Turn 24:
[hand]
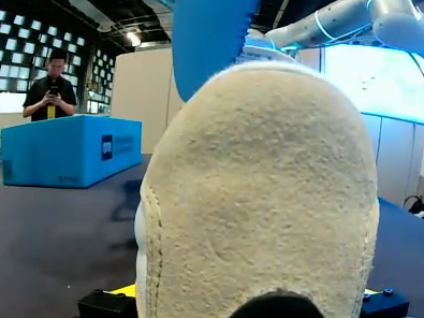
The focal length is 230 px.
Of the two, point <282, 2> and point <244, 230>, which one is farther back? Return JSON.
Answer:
{"estimate": "point <282, 2>"}
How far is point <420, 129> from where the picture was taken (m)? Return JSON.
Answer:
{"estimate_m": 1.86}
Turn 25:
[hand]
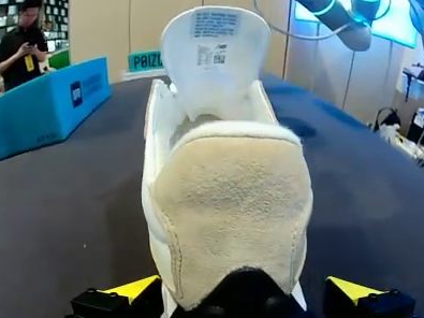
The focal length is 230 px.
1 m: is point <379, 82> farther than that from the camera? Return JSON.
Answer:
{"estimate": true}
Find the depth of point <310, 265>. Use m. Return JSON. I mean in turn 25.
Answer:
{"estimate_m": 0.15}
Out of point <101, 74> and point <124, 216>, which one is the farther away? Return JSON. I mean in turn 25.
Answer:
{"estimate": "point <101, 74>"}
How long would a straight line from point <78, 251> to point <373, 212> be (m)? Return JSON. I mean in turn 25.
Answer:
{"estimate_m": 0.30}
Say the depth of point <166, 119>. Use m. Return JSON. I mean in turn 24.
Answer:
{"estimate_m": 2.52}
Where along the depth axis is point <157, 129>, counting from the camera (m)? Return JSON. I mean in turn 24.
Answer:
{"estimate_m": 2.56}
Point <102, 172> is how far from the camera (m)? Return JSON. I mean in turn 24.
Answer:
{"estimate_m": 0.47}
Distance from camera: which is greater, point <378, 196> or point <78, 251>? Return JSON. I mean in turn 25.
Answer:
{"estimate": "point <378, 196>"}
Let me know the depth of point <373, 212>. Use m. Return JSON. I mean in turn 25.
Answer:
{"estimate_m": 0.19}
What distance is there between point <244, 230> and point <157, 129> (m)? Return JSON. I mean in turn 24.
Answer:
{"estimate_m": 2.62}
